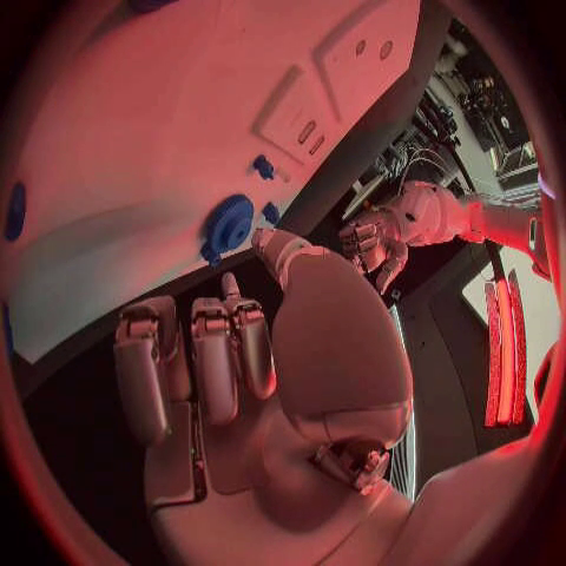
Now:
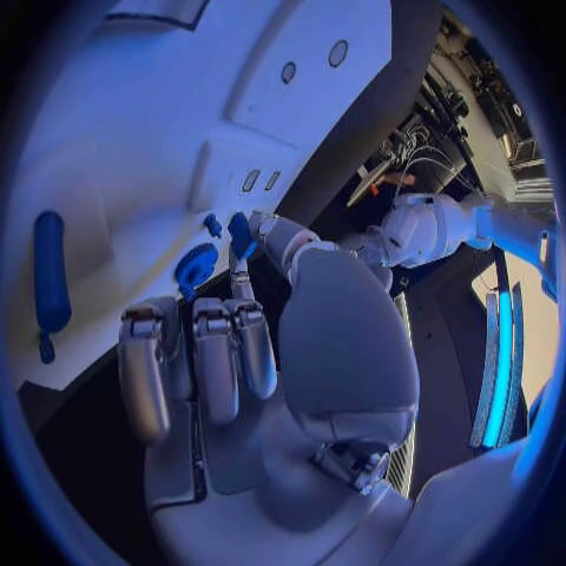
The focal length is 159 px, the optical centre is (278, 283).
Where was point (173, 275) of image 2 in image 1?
[204, 229]
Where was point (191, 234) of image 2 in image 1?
[240, 175]
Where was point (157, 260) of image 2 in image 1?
[199, 190]
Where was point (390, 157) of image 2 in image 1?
[384, 172]
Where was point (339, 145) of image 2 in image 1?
[358, 140]
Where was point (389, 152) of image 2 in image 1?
[383, 168]
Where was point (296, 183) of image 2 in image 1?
[323, 167]
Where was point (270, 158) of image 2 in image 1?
[324, 122]
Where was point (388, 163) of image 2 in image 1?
[381, 178]
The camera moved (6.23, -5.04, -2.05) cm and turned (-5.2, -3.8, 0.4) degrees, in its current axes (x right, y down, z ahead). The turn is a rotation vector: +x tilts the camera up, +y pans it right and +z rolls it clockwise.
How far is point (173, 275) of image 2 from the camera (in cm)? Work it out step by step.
Same point in image 1: (204, 229)
Lens distortion: too large to triangulate
Depth ≈ 17.3 cm
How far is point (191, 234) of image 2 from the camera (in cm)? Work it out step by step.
Same point in image 1: (240, 175)
Lens distortion: too large to triangulate
Depth ≈ 14.5 cm
